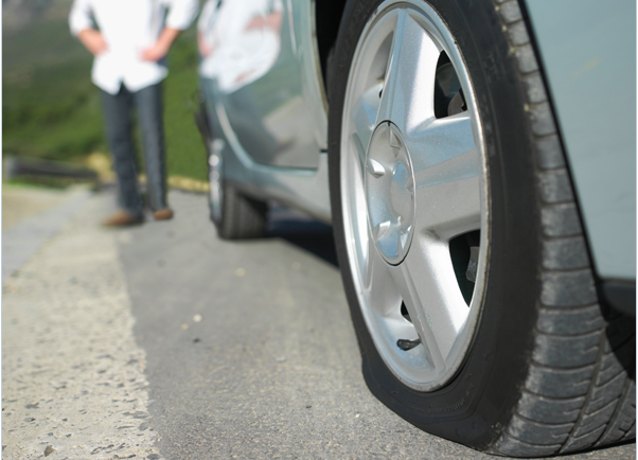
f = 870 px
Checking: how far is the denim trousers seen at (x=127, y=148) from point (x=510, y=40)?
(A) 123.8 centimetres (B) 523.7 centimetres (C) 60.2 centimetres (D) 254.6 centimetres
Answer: D
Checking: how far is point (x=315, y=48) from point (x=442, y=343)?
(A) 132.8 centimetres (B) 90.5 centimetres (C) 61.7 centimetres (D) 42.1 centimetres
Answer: A
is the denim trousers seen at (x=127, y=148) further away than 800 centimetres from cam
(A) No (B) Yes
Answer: A
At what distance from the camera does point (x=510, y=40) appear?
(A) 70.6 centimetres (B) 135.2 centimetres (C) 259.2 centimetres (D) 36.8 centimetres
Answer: C
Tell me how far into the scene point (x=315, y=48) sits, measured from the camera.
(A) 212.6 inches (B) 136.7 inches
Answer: B
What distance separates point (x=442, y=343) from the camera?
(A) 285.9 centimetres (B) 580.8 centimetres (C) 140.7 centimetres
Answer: A
